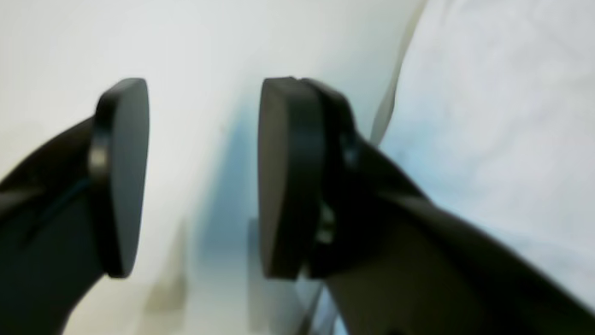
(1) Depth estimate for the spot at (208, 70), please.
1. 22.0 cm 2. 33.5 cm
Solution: 1
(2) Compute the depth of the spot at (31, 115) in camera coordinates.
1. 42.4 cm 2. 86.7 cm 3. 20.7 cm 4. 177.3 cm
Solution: 3
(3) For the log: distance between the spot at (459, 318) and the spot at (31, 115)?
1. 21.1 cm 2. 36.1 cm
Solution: 1
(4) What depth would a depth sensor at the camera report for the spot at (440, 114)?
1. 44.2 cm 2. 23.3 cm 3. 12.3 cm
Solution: 2
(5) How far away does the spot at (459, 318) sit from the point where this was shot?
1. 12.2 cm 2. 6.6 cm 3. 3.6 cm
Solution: 2
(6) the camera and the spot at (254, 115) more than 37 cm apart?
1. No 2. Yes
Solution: 1
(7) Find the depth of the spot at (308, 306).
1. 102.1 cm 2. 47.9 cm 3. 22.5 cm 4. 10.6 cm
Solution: 3
